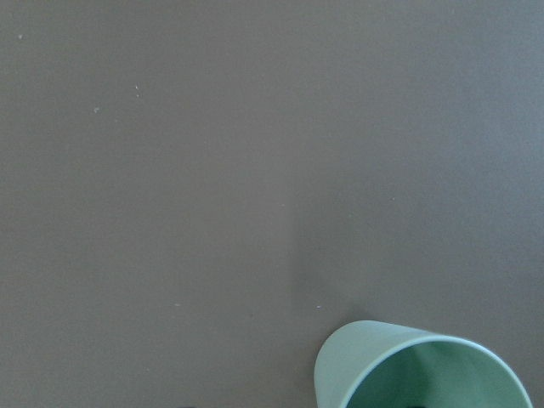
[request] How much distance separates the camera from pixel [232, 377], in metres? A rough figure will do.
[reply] roughly 0.21 metres
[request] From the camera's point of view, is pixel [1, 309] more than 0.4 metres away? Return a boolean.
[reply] false
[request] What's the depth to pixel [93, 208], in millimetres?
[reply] roughly 212 millimetres
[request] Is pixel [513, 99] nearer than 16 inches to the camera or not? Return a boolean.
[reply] true
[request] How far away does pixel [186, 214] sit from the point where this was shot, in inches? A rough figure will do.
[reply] roughly 9 inches
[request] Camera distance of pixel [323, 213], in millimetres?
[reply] roughly 223 millimetres
